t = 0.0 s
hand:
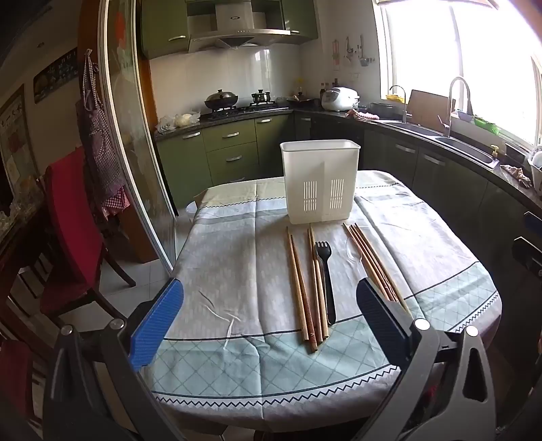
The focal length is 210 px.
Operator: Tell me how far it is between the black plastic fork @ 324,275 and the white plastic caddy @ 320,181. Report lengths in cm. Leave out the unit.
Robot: 16.7
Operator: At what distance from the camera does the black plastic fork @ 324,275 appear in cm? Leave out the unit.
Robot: 30.7
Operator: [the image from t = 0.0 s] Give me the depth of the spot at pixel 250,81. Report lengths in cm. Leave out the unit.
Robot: 189.4
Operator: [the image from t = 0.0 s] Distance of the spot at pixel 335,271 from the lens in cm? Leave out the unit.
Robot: 31.5
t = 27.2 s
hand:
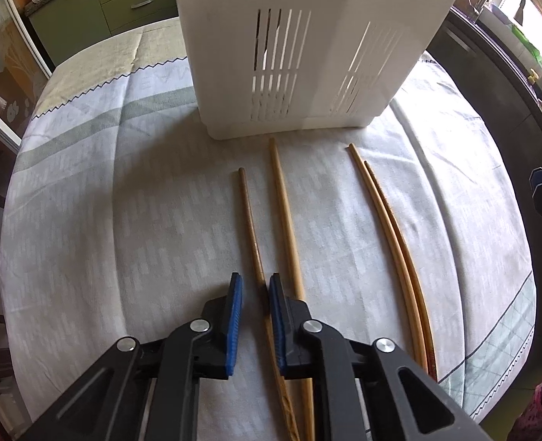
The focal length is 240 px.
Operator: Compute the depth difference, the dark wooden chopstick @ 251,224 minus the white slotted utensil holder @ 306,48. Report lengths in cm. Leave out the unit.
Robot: 4.6
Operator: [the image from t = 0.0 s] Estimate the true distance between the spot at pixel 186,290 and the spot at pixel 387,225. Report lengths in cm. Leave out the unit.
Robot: 40.5
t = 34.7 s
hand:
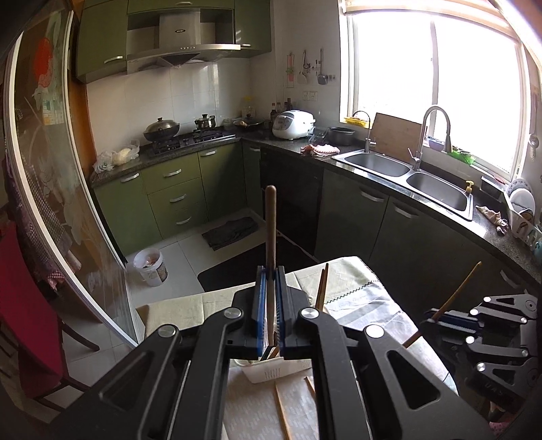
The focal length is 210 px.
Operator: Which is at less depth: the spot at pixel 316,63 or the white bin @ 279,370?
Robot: white bin @ 279,370
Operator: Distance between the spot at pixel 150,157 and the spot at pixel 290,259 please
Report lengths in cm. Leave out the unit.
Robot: 131.2
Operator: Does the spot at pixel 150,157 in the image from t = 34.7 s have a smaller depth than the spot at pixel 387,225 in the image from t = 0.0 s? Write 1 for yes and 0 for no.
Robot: 0
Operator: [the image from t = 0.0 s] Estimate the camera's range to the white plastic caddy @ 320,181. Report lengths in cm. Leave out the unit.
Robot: 36.7
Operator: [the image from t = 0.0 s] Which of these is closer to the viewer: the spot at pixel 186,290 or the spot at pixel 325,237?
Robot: spot at pixel 186,290
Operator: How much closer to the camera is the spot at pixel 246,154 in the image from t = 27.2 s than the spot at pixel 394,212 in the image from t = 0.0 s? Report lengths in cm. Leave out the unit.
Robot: 27.2
